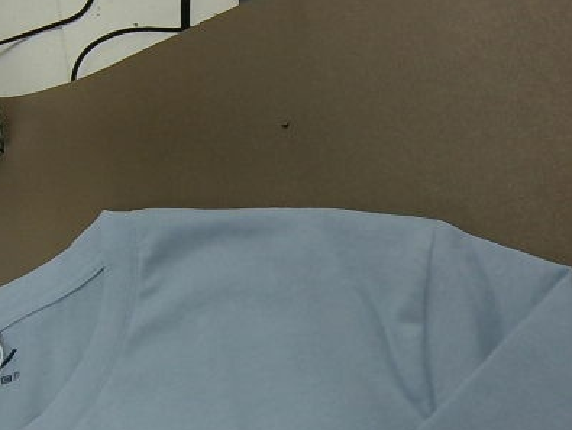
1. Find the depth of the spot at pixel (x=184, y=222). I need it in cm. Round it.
~32 cm
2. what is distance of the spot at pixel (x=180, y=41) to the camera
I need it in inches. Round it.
~14 in
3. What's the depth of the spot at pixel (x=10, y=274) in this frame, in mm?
~346 mm
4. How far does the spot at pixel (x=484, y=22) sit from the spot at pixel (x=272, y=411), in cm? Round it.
~19 cm
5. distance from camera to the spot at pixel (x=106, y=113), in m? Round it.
~0.36 m
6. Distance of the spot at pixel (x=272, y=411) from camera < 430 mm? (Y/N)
Y
